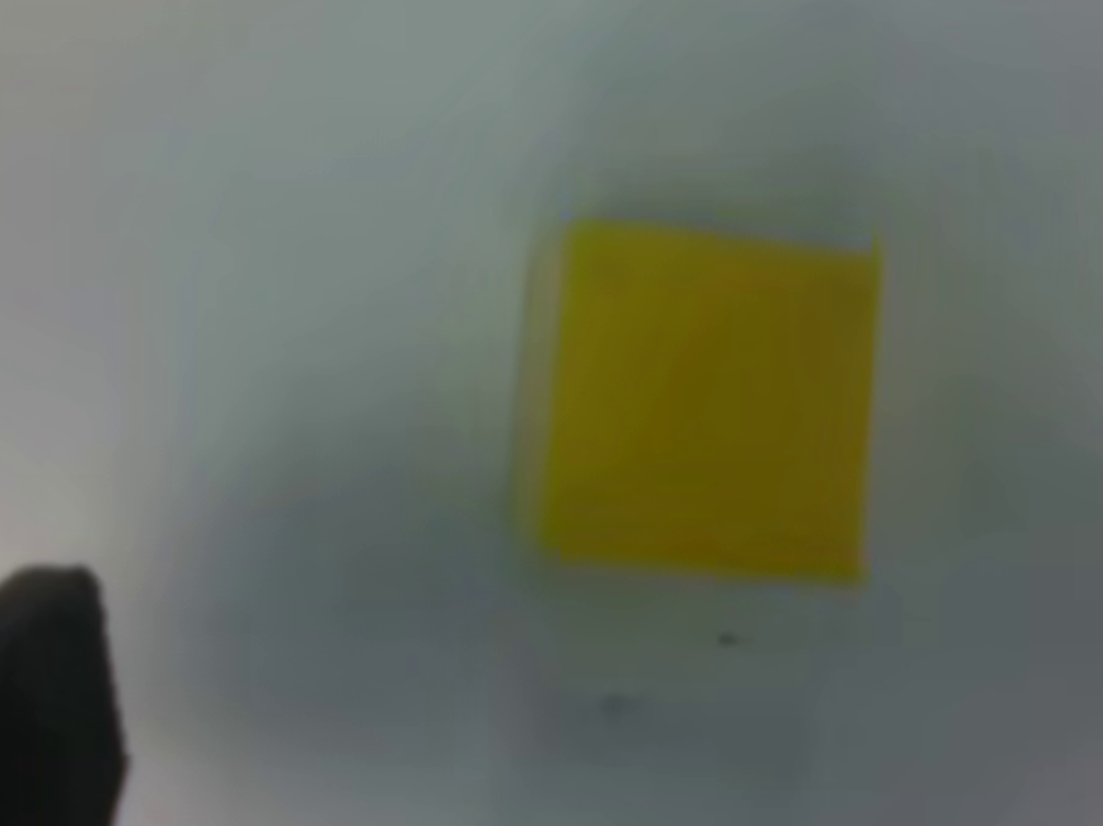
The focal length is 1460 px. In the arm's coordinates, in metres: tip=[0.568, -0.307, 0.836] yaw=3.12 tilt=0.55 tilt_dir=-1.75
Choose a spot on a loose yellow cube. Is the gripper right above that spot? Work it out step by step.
Loose yellow cube: pixel (703, 397)
Spot straight below the gripper: (530, 570)
Error right in the image ≈ 0.017 m
Error up in the image ≈ 0.021 m
Image right, in the arm's axes = (cos(yaw), sin(yaw)) = (cos(3.12), sin(3.12)) = (-1.000, 0.022)
Image up, in the arm's axes = (-sin(yaw), cos(yaw)) = (-0.022, -1.000)
Move = error right · image right + error up · image up = 0.017 · (-1.000, 0.022) + 0.021 · (-0.022, -1.000) = (-0.017, -0.021) m
New position = tip + move = (0.568, -0.307) + (-0.017, -0.021) = (0.551, -0.328) m
Length of the move = √((-0.017)² + (-0.021)²) = 0.027 m
Lined up (within 0.02 m)? 0.027 ≥ 0.02, so no
